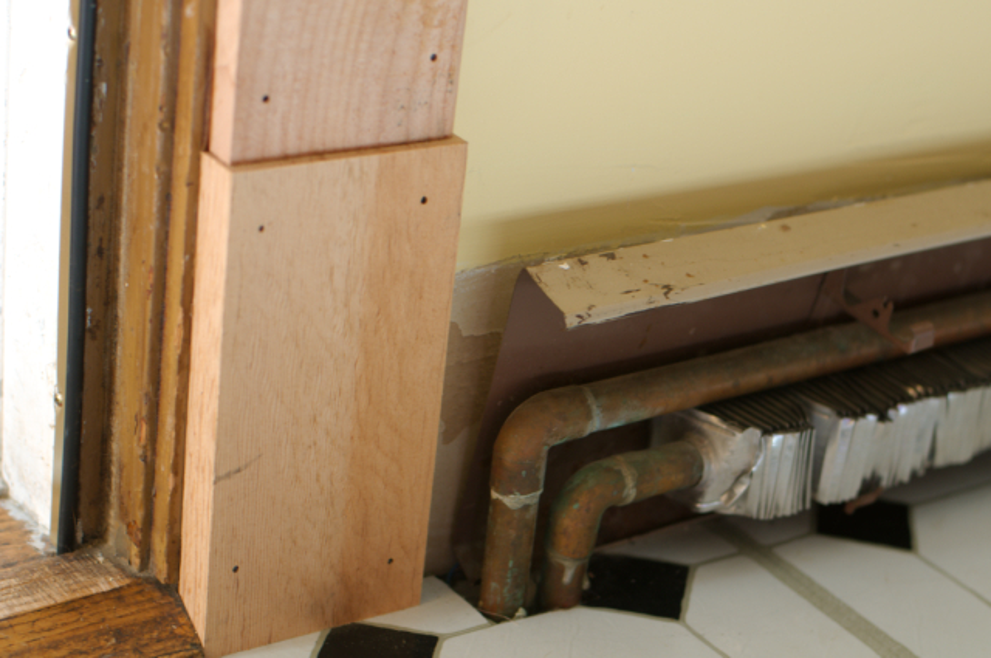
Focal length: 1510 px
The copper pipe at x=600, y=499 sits 0.84 metres from the camera.
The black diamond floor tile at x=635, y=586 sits 0.89 metres from the camera.
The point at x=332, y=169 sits 0.70 metres from the camera.
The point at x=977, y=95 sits 0.94 metres from the camera.
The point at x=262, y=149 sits 0.69 metres from the camera.
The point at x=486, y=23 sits 0.76 metres from the camera.
